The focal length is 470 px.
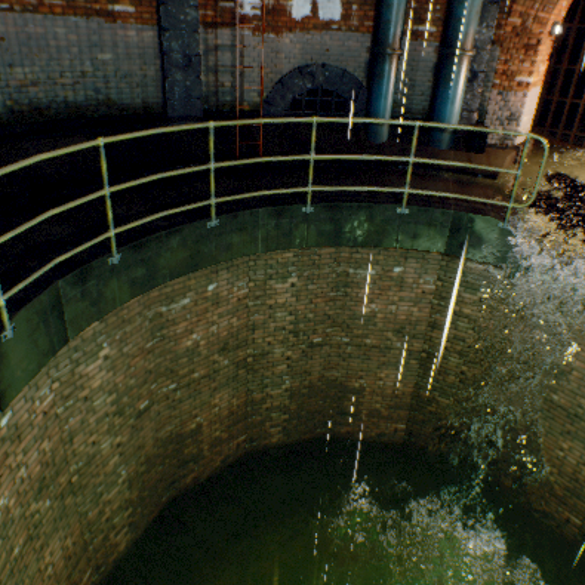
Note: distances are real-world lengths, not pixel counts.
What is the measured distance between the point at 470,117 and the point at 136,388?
7737mm

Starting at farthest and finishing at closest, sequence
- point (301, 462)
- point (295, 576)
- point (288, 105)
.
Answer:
point (295, 576), point (301, 462), point (288, 105)

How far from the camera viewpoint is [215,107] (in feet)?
29.1

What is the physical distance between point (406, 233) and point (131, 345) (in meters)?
4.22

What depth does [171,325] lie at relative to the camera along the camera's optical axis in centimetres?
678

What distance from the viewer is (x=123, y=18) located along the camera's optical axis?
7419mm

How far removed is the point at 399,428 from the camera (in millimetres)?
9494

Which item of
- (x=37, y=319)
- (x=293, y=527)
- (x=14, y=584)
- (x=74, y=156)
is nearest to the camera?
(x=37, y=319)

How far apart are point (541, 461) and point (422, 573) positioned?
4.72 metres

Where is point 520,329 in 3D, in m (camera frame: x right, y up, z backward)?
(3.60, -0.55, -7.49)

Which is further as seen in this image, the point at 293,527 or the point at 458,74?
the point at 293,527

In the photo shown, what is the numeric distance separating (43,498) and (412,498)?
7.30 metres

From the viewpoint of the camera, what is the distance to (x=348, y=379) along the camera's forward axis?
8.99m

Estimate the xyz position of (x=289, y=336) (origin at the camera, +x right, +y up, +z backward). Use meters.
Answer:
(-0.05, -0.72, -8.21)

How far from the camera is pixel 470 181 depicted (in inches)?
321

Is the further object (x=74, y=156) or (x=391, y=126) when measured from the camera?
(x=391, y=126)

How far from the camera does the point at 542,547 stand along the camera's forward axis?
8.60 meters

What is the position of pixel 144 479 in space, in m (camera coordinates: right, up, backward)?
(-2.24, -2.78, -7.51)

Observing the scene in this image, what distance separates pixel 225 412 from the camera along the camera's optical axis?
8403 millimetres

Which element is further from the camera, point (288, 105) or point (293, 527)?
point (293, 527)

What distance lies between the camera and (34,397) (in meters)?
5.04

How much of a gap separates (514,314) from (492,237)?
143 centimetres

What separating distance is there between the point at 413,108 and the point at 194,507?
871cm
